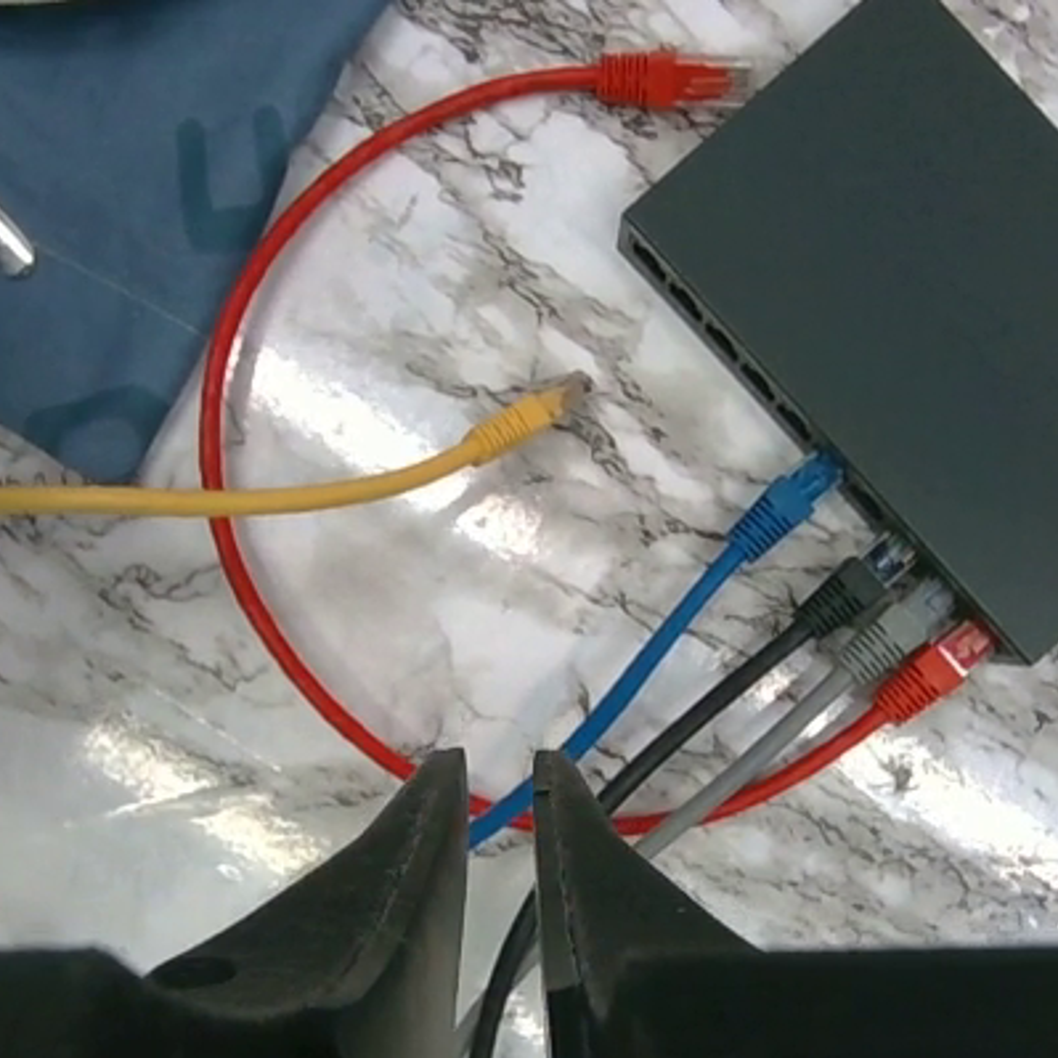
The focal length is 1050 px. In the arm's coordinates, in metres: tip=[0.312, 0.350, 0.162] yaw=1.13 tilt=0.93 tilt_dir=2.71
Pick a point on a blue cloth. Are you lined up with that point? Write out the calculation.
Blue cloth: pixel (128, 125)
Where the gripper would land if it went straight down: (521, 741)
Error right in the picture ≈ -0.106 m
Error up in the picture ≈ 0.168 m
Picture right, in the arm's axes = (cos(yaw), sin(yaw)) = (cos(1.13), sin(1.13)) = (0.427, 0.904)
Picture up, in the arm's axes = (-sin(yaw), cos(yaw)) = (-0.904, 0.427)
Move = error right × picture right + error up × picture up = -0.106 × (0.427, 0.904) + 0.168 × (-0.904, 0.427) = (-0.197, -0.024) m
New position = tip + move = (0.312, 0.350) + (-0.197, -0.024) = (0.115, 0.326) m
Distance to move = √((-0.197)² + (-0.024)²) = 0.198 m
Lined up (within 0.02 m)? 0.198 ≥ 0.02, so no
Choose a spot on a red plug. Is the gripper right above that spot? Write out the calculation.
Red plug: pixel (653, 80)
Where the gripper would land if it went straight down: (521, 741)
Error right in the picture ≈ 0.037 m
Error up in the picture ≈ 0.179 m
Picture right, in the arm's axes = (cos(yaw), sin(yaw)) = (cos(1.13), sin(1.13)) = (0.427, 0.904)
Picture up, in the arm's axes = (-sin(yaw), cos(yaw)) = (-0.904, 0.427)
Move = error right × picture right + error up × picture up = 0.037 × (0.427, 0.904) + 0.179 × (-0.904, 0.427) = (-0.146, 0.110) m
New position = tip + move = (0.312, 0.350) + (-0.146, 0.110) = (0.166, 0.460) m
Distance to move = √((-0.146)² + 0.110²) = 0.183 m
Lined up (within 0.02 m)? 0.183 ≥ 0.02, so no
